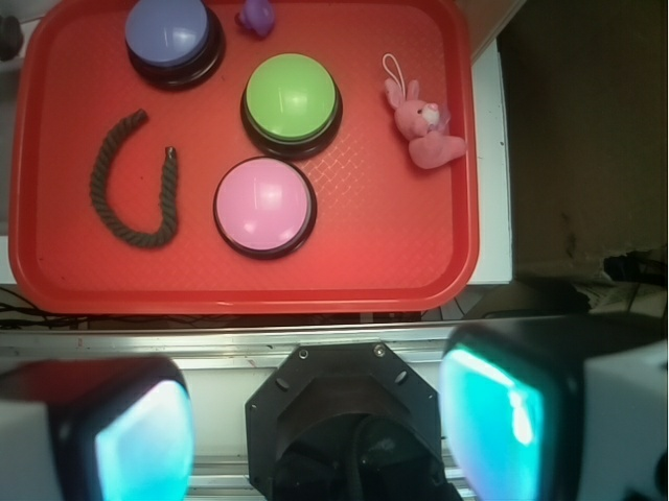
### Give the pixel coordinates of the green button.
(294, 96)

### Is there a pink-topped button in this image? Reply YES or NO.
YES

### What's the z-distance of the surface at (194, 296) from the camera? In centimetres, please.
~28.6 centimetres

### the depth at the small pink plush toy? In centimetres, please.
~27.6 centimetres

